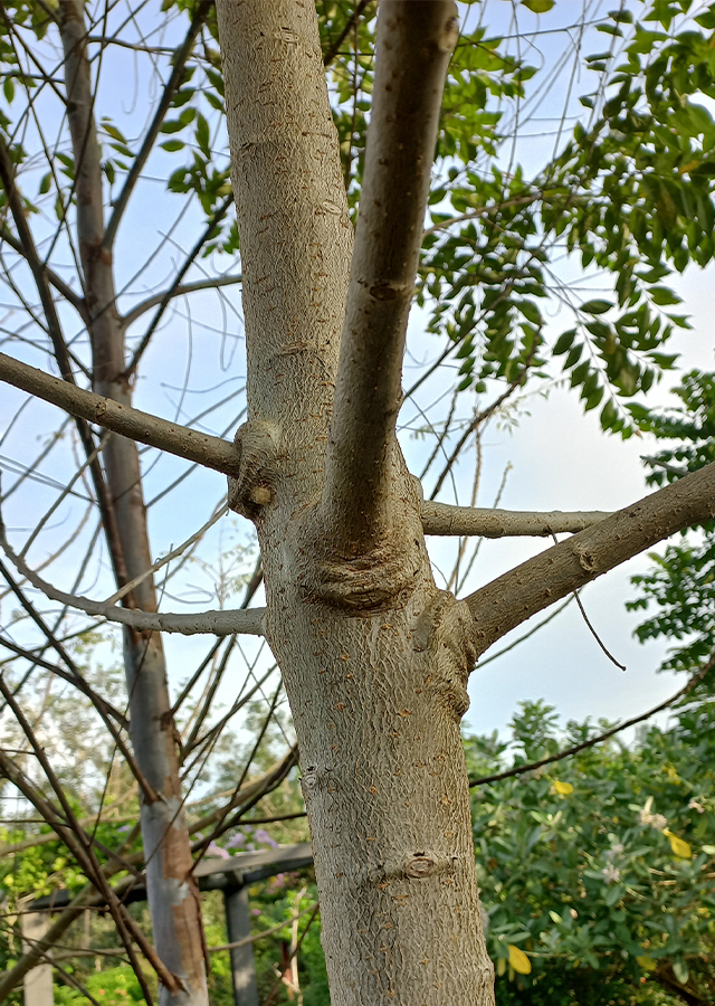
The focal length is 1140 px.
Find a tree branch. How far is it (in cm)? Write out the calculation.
Location: (504, 522)
Endpoints: (423, 520), (609, 515)
Size in the image = √((609 - 423)² + (520 - 515)²) = 186 px
Physical size ≈ 17.2 cm
Depth = focal length · physical size / size in the image = 1140 · 17.2 / 186 = 105.4 cm
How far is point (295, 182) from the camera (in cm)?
100.4
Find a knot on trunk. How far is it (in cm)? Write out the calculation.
Location: (446, 651)
Endpoints: (439, 590), (455, 721)
Size in the image = √((455 - 439)² + (721 - 590)²) = 132 px
Physical size ≈ 9.8 cm
Depth = focal length · physical size / size in the image = 1140 · 9.8 / 132 = 84.6 cm
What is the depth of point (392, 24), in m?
0.608
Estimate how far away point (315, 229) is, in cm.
99.2
